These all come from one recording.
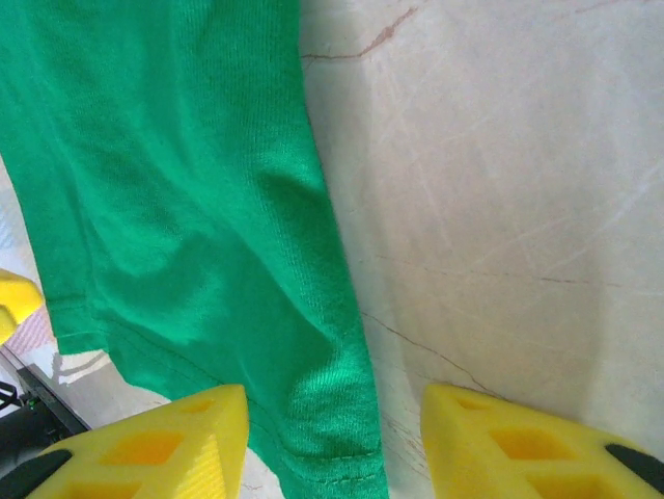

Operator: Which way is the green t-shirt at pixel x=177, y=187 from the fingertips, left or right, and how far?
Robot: Left by 5.0 centimeters.
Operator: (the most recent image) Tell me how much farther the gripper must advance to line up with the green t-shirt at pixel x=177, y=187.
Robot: 5.9 centimeters.
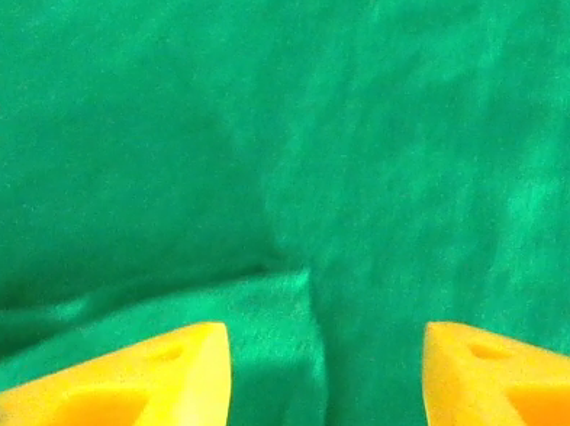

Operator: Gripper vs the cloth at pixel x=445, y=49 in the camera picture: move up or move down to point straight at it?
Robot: Up.
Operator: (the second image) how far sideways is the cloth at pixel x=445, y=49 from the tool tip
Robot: Right by 3.2 centimeters.
